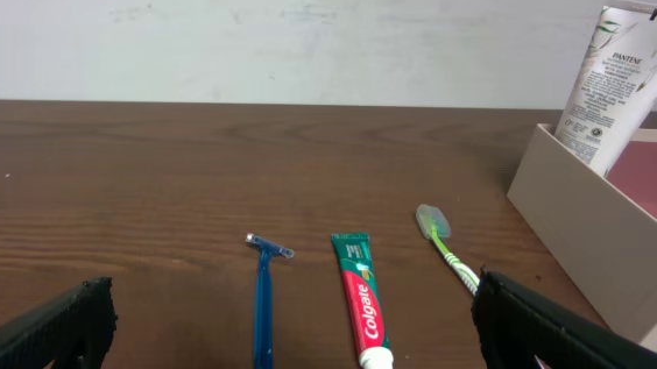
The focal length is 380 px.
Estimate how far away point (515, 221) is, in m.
0.39
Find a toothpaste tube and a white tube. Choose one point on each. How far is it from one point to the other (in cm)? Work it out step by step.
Toothpaste tube: at (350, 242), depth ~ 34.1 cm
White tube: at (614, 93), depth ~ 31.1 cm
Offset across the image ~ 25.1 cm
Depth offset = 34.1 - 31.1 = 3.0 cm
Total distance = sqrt(offset across the image**2 + depth offset**2) = sqrt(25.1**2 + 3.0**2) = 25.3 cm
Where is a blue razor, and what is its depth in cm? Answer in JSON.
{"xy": [273, 250], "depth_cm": 33.8}
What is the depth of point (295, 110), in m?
0.61
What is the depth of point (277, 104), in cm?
62.5
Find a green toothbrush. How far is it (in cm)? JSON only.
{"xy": [432, 222], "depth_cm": 36.6}
